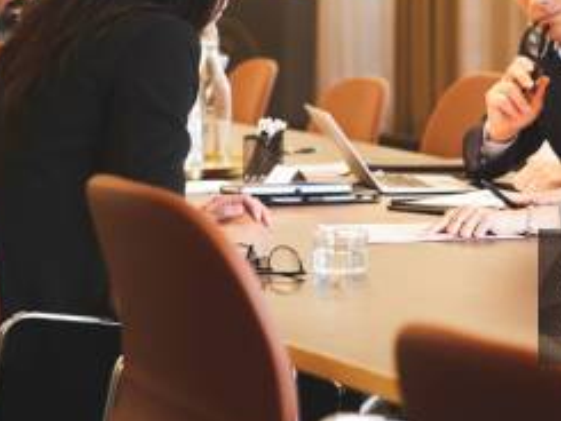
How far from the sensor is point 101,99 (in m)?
3.02

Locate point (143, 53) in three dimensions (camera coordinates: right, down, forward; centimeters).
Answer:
(-23, -26, 298)

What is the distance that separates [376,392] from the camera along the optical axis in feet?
7.50

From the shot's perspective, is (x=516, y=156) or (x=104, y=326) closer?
(x=104, y=326)

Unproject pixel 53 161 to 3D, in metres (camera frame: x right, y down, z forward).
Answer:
(-0.38, -0.08, 3.05)

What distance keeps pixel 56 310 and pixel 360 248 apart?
530mm

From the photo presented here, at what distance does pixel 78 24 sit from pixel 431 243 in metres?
0.74

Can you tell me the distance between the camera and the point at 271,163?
4242mm

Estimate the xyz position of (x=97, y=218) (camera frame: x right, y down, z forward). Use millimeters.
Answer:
(-242, 10, 2413)

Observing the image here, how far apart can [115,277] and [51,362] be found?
0.58m

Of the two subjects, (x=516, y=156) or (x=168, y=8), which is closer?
(x=168, y=8)

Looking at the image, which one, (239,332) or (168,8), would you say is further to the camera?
(168,8)

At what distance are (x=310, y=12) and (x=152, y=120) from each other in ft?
25.6

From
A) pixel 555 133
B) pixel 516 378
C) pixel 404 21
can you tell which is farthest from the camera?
pixel 404 21

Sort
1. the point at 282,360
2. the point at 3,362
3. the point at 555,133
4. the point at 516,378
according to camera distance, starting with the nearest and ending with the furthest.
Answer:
1. the point at 516,378
2. the point at 282,360
3. the point at 3,362
4. the point at 555,133

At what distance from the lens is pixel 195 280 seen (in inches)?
88.5

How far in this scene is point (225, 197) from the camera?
3580 mm

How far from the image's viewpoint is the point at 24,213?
3069 millimetres

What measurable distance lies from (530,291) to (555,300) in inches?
7.4

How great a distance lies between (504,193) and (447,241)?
598 mm

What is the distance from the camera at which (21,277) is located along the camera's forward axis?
3.05 metres

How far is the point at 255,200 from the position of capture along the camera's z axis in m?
3.56

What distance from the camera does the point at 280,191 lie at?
395 centimetres
